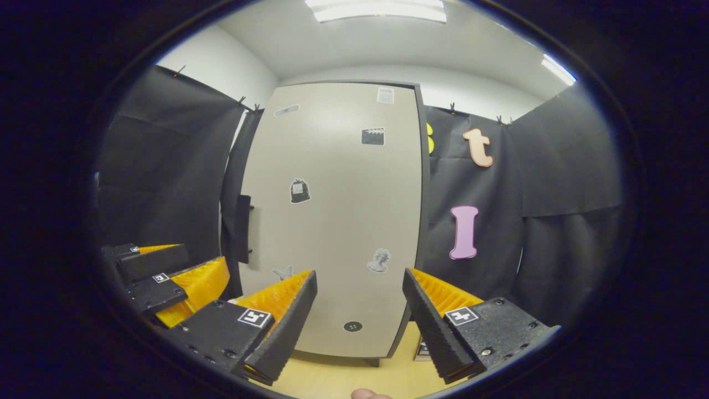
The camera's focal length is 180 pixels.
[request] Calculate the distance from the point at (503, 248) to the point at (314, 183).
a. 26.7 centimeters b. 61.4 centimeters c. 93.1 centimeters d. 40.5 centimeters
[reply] c
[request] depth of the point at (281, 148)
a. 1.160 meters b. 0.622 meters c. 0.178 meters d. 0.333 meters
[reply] d
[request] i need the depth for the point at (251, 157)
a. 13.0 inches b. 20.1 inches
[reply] a
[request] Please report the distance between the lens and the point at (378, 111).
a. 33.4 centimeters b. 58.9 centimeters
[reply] a
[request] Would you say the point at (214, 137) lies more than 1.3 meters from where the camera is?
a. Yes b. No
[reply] b
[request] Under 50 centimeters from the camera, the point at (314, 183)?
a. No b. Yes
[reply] b
